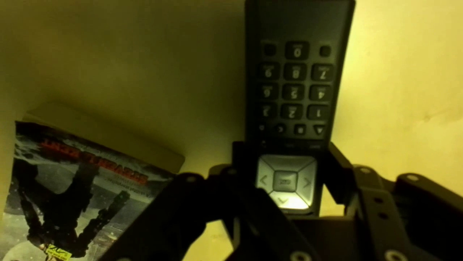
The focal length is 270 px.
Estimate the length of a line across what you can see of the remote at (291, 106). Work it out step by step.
Real size ≈ 4.3 cm
Opposite edges: (246, 106), (335, 106)
Size in pixels = 335 - 246 = 89 px
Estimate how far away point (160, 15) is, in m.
0.169
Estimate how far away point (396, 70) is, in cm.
17.5
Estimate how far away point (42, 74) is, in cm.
18.8
